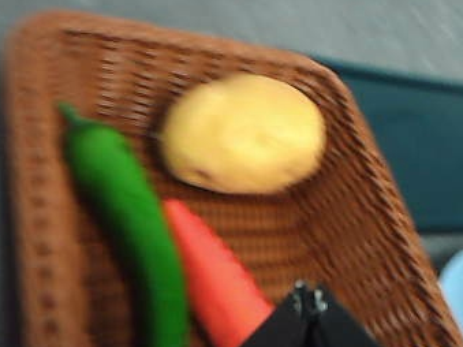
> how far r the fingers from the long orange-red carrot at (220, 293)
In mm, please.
166 mm
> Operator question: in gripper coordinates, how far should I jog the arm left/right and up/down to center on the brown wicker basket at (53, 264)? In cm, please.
9.4 cm left, 3.7 cm down
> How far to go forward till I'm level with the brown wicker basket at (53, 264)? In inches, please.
3.8 in
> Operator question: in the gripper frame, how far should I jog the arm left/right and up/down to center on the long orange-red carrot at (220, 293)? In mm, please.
42 mm left, 76 mm down
